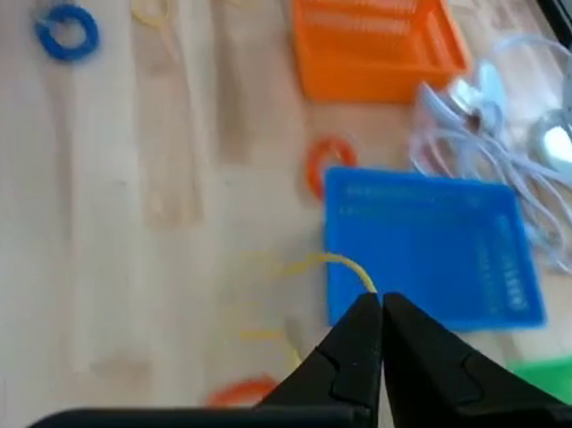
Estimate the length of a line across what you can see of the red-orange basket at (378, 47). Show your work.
True span ≈ 15.4 cm
Edge pixels: (295, 51), (467, 51)
Span in the image = 467 − 295 = 172 px
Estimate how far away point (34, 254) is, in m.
0.287
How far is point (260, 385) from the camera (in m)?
0.290
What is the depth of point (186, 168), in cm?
34.2
